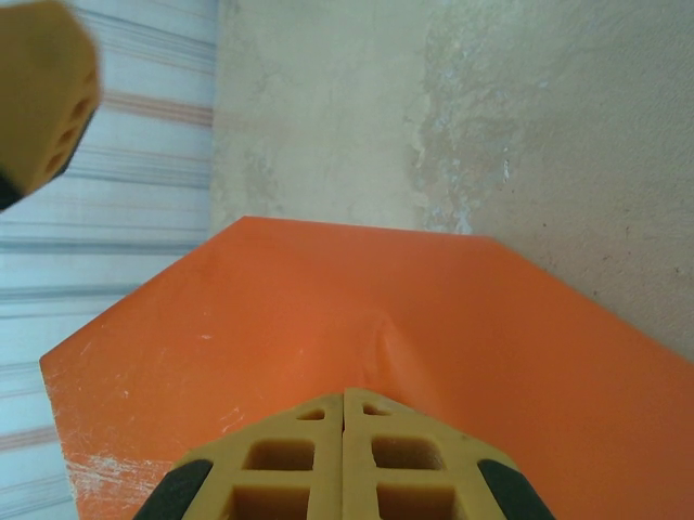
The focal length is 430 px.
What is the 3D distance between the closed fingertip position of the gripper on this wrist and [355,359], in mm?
18

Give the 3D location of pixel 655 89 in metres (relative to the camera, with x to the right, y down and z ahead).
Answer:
(0.131, -0.071, 0.178)

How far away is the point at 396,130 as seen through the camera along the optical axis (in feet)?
1.036

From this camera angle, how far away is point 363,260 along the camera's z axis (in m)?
0.153

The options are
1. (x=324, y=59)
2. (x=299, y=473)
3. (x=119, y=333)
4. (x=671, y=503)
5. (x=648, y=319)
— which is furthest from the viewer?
(x=324, y=59)

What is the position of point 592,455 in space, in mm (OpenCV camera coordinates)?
(61, 49, 105)

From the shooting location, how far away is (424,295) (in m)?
0.145

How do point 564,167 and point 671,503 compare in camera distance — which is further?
point 564,167

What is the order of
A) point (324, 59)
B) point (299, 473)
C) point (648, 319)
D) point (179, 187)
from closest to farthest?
point (299, 473) → point (648, 319) → point (324, 59) → point (179, 187)

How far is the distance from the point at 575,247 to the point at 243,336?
6.57 inches

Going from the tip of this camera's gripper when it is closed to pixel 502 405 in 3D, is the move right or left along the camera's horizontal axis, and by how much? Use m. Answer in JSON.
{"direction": "right", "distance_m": 0.041}

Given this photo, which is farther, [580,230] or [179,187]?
[179,187]

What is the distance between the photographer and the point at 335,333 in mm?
117

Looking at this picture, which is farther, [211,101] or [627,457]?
[211,101]

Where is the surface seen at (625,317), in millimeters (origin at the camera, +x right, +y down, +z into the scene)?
(125, 27, 188)

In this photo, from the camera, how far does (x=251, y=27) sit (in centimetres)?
55.2

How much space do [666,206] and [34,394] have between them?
2.627ft

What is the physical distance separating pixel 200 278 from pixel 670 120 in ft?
0.640

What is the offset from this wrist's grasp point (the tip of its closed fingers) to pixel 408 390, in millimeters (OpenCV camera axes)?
(15, -2, 9)

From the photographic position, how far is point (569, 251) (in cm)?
20.9

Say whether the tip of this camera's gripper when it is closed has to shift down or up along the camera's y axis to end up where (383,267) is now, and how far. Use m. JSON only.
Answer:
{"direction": "up", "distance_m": 0.030}

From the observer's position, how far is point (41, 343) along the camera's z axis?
25.23 inches

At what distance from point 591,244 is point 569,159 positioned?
43 mm

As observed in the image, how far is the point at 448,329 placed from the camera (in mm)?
132

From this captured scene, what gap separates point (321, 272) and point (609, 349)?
0.362ft

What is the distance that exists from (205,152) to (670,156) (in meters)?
0.679

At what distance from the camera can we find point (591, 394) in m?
0.126
